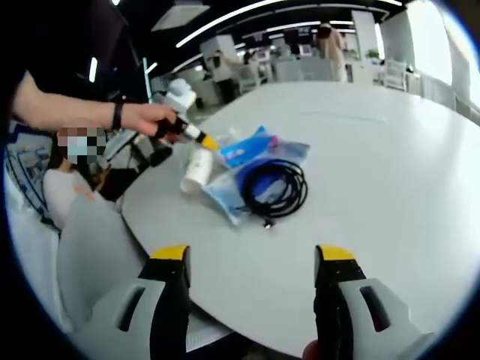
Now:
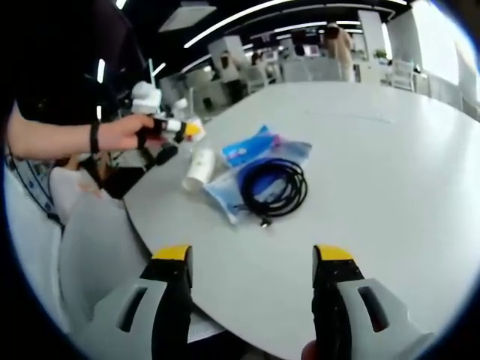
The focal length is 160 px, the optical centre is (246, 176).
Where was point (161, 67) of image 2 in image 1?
[153, 66]
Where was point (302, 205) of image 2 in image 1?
[303, 205]
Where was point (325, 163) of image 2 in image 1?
[323, 163]
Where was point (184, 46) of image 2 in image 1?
[176, 46]
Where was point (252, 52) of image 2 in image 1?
[244, 51]
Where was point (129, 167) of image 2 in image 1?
[121, 168]
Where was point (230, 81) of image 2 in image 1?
[222, 80]
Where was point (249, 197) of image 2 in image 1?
[249, 198]
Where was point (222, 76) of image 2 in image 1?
[214, 75]
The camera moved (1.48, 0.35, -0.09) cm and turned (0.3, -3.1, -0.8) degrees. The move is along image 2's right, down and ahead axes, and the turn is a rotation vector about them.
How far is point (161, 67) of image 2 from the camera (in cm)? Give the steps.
Match in image 1: (153, 66)
Lens distortion: too large to triangulate
Depth ≈ 330.4 cm
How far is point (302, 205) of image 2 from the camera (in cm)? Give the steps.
Match in image 1: (303, 205)
Lens distortion: small
Without the rotation = (303, 205) rotated by (-0.3, 3.1, 0.8) degrees = (313, 207)
Parallax in x = 313 - 302 = 11 px
Pixels from centre = 313 - 246 = 67 px
Depth = (focal length × move right - pixels from centre × move ahead) / parallax = (160 × 1.48 - 67 × (-0.09)) / 11 = (236.8 - (-6.03)) / 11 = 242.83 / 11 = 22.1 cm
